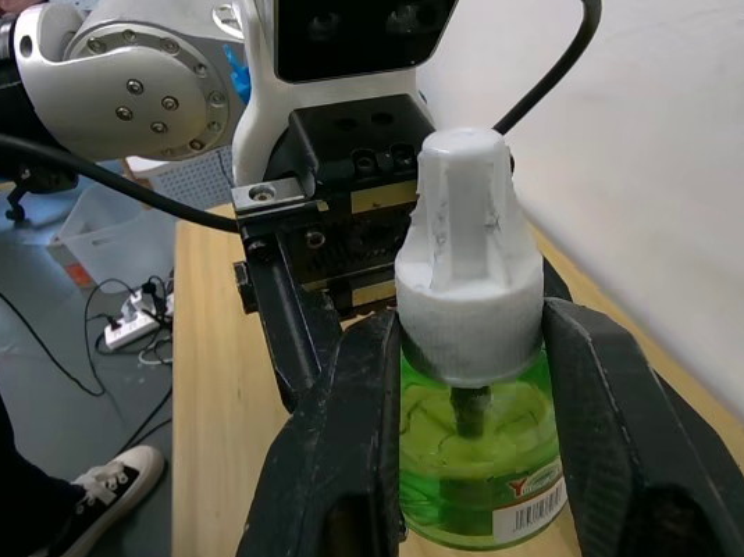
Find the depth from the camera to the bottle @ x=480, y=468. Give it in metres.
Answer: 0.101 metres
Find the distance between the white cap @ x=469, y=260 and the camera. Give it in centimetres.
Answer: 8.8 centimetres
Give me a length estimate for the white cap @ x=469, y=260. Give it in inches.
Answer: 1.7 inches
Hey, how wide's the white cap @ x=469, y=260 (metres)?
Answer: 0.025 metres
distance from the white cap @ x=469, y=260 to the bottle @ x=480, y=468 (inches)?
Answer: 1.6 inches
